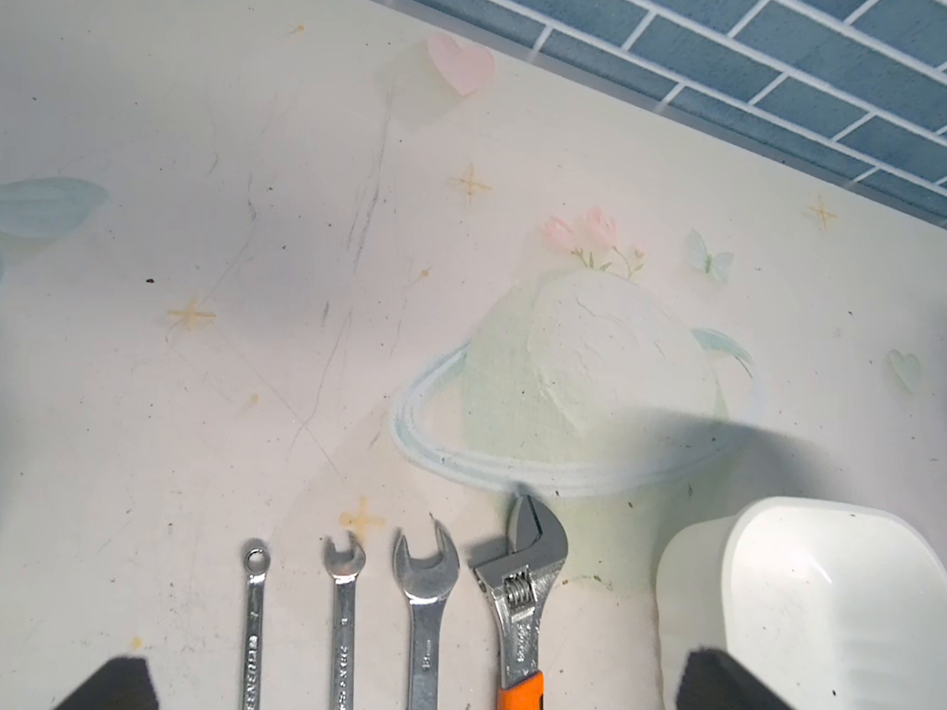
> The small wrench at <256, 559> left of the gripper? (Y/N)
Y.
> how far do the fingers have to go forward to get to the small wrench at <256, 559>
The fingertips would come level with the small wrench at <256, 559> after a forward move of 13.8 cm.
